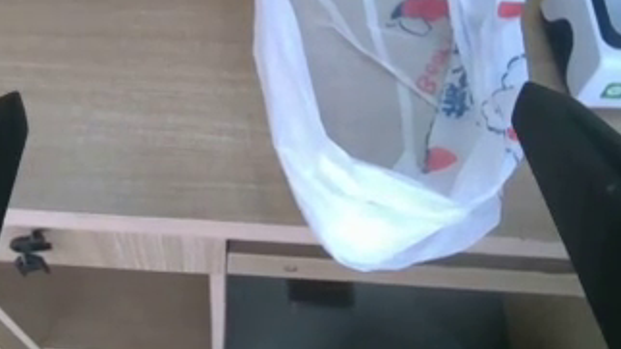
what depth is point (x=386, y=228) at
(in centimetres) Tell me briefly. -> 37.2 cm.
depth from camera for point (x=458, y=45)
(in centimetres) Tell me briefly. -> Roughly 49.4 cm.
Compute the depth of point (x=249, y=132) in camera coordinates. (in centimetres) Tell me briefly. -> Roughly 45.9 cm from the viewpoint.
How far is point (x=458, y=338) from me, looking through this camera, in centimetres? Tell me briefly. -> 111.3 cm, roughly.
